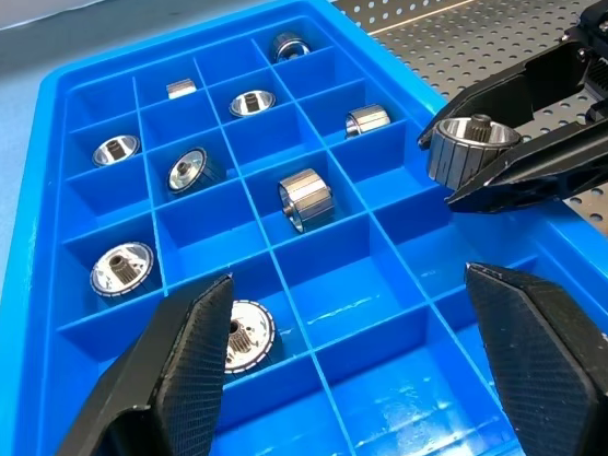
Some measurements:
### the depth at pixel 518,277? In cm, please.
Approximately 8.8 cm

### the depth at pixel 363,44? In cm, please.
Approximately 28.4 cm

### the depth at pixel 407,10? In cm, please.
Approximately 42.3 cm

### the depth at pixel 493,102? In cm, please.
Approximately 18.8 cm

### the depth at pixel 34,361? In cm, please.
Approximately 16.5 cm

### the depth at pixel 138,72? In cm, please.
Approximately 33.7 cm

